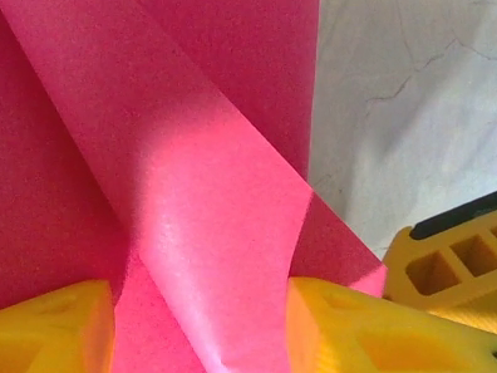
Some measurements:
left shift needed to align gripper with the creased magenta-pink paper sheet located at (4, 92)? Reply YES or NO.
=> YES
